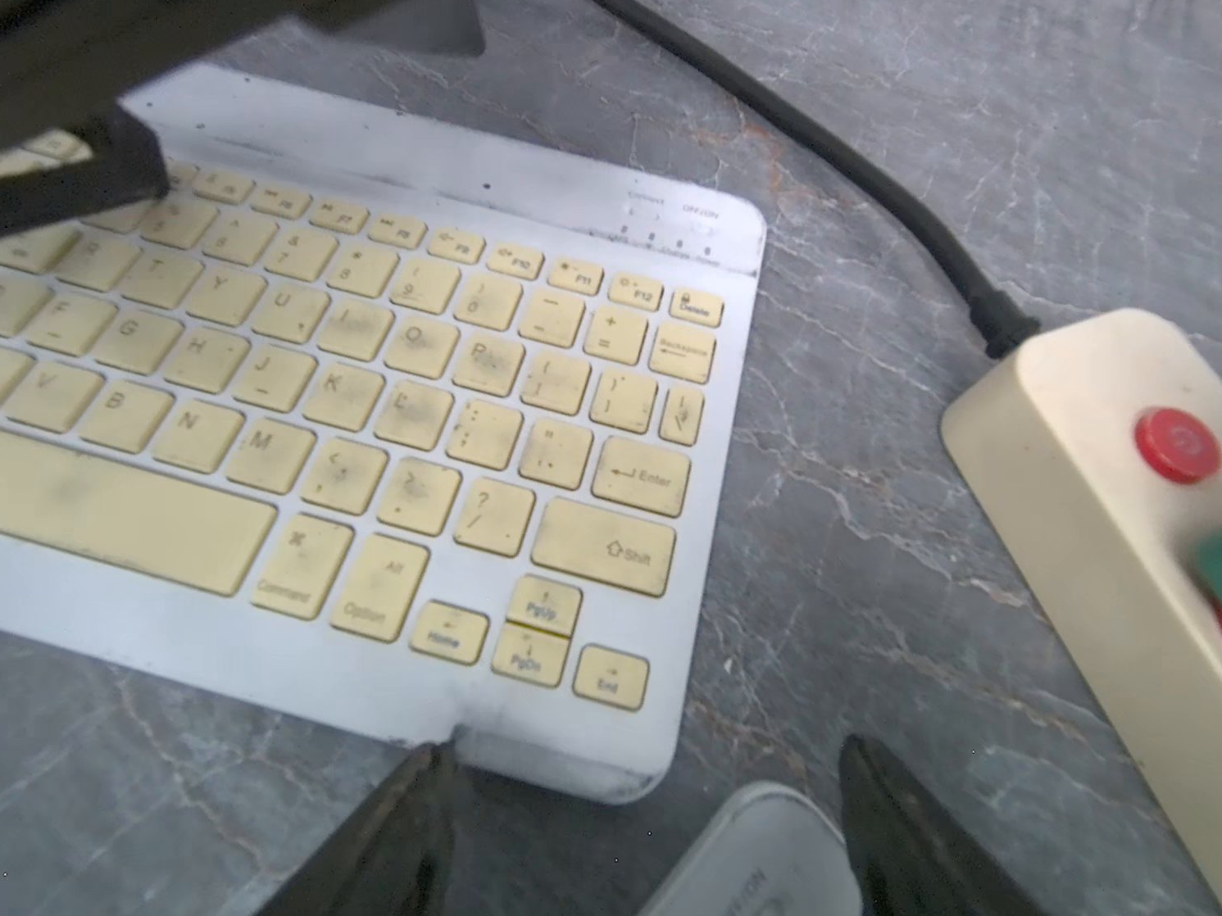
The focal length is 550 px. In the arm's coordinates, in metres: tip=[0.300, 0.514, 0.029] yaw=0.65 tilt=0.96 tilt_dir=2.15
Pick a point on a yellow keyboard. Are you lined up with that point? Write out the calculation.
Yellow keyboard: pixel (321, 392)
Going straight down, the gripper lands at: (645, 767)
Offset right in the picture: about -0.079 m
Offset up in the picture: about 0.073 m
Picture right, in the arm's axes = (cos(yaw), sin(yaw)) = (cos(0.65), sin(0.65)) = (0.796, 0.605)
Picture up, in the arm's axes = (-sin(yaw), cos(yaw)) = (-0.605, 0.796)
Move = offset right * picture right + offset up * picture up = -0.079 * (0.796, 0.605) + 0.073 * (-0.605, 0.796) = (-0.107, 0.010) m
Target = tip + move = (0.300, 0.514) + (-0.107, 0.010) = (0.193, 0.524) m
Distance to move = sqrt((-0.107)^2 + 0.010^2) = 0.107 m
Lined up (within 0.02 m)? 0.107 >= 0.02, so no
